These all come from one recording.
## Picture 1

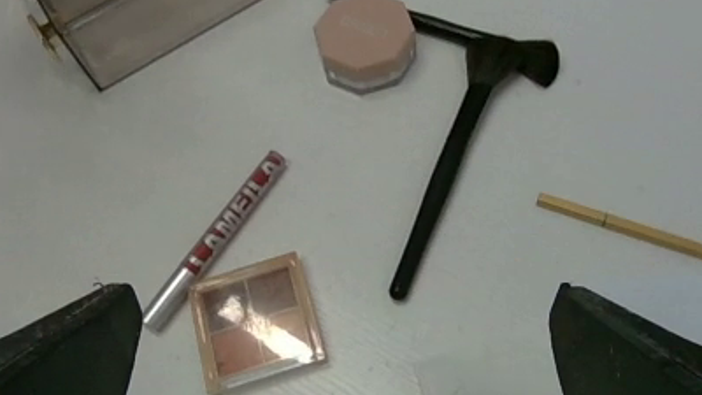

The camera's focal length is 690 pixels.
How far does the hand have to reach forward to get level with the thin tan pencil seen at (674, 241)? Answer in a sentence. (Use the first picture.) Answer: Looking down the gripper's axis, the fingertips are behind the thin tan pencil seen at (674, 241) by 0.155 m.
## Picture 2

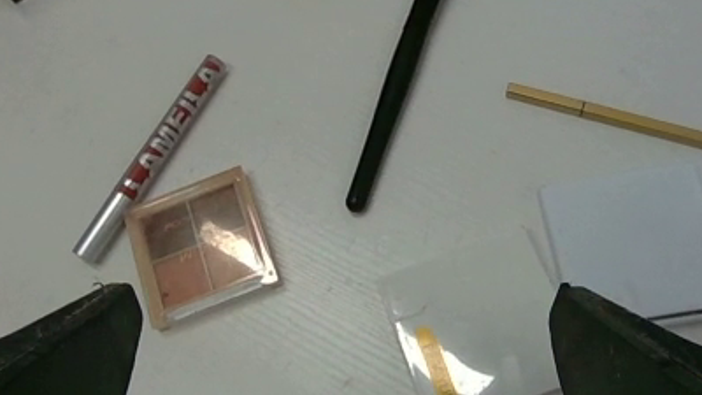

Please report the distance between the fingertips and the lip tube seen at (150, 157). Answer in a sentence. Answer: The separation between the fingertips and the lip tube seen at (150, 157) measures 0.250 m.
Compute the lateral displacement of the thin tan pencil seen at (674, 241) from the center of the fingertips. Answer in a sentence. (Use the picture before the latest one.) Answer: To be in line with the thin tan pencil seen at (674, 241), the fingertips should slide 0.186 m to the right.
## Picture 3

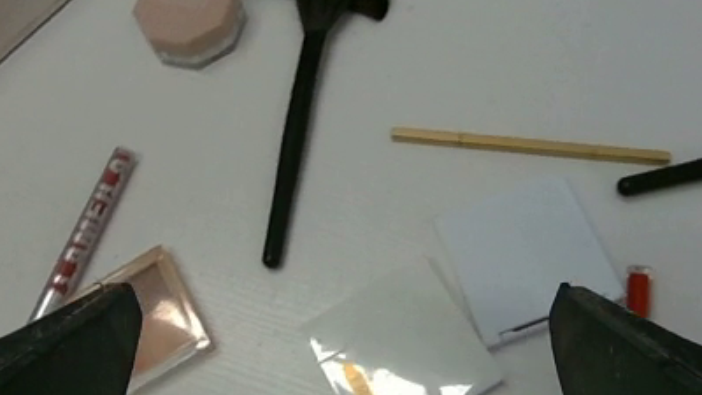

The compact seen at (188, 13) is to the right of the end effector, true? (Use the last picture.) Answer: no
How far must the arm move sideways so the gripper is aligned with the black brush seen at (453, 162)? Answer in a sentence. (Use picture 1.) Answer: Lining my fingers up with the black brush seen at (453, 162) takes a sideways move of 0.067 m to the right.
